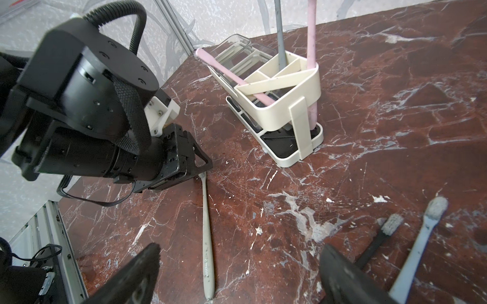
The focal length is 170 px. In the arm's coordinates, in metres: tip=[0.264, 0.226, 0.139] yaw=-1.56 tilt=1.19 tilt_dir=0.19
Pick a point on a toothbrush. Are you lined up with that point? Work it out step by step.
Toothbrush: pixel (438, 204)
Going straight down, the gripper lands at: (287, 276)
Offset right in the image ≈ 0.151 m
Offset up in the image ≈ 0.046 m
Image right, in the arm's axes = (cos(yaw), sin(yaw)) = (cos(-1.56), sin(-1.56)) = (0.011, -1.000)
Image up, in the arm's axes = (-sin(yaw), cos(yaw)) = (1.000, 0.011)
Move = offset right * image right + offset up * image up = 0.151 * (0.011, -1.000) + 0.046 * (1.000, 0.011) = (0.048, -0.150) m
New position = tip + move = (0.264, 0.226) + (0.048, -0.150) = (0.312, 0.076) m
Distance to move = sqrt(0.048^2 + (-0.150)^2) = 0.157 m
Lined up (within 0.02 m)? 0.157 >= 0.02, so no
